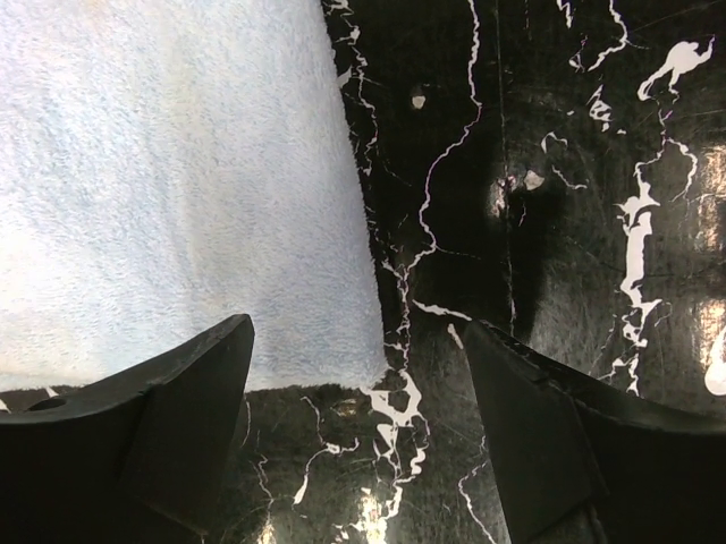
The point at (x=19, y=304) has a depth from the camera of 18.1 cm.
The point at (x=332, y=413) has a depth from the camera of 19.4 cm.
The point at (x=351, y=279) has a depth from the camera of 16.0 cm.
The point at (x=655, y=187) has a depth from the camera of 14.7 cm.
The point at (x=158, y=433) has a depth from the camera of 8.3 cm.
